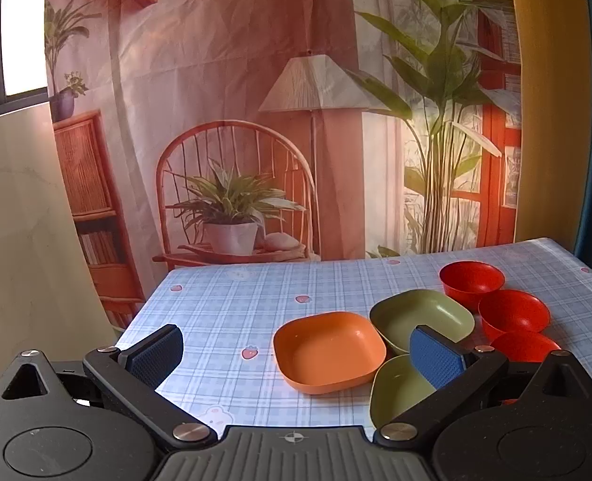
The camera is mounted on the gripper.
Prompt: Depth estimate for point x=370, y=399, please. Use cm.
Response: ~36.2 cm

Prompt: What's the camera-distance offset of point x=394, y=81 beyond point x=39, y=358? Use cm.
Response: ~58.2 cm

Prompt: At what distance from the camera does point x=422, y=127 appear? Use cm.
Response: ~69.3 cm

Prompt: How far into the scene is point x=333, y=97, counting from the camera? Use cm.
Response: ~68.9 cm

Prompt: Find how much deeper point x=103, y=272 is than point x=198, y=78 in this image. Use cm.
Response: ~26.0 cm

Prompt: How far apart, point to point, are point x=333, y=97 and point x=39, y=358? Use cm.
Response: ~71.1 cm

